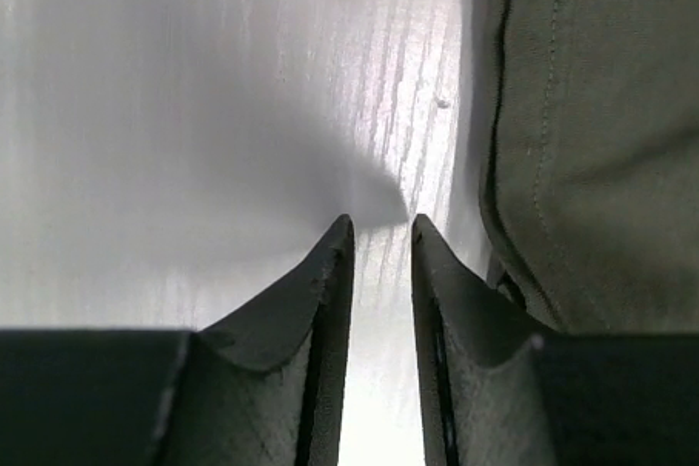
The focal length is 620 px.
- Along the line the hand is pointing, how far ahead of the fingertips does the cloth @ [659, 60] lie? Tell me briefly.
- 37 millimetres in the pointing direction.
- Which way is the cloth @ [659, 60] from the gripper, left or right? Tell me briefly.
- Right, I think.
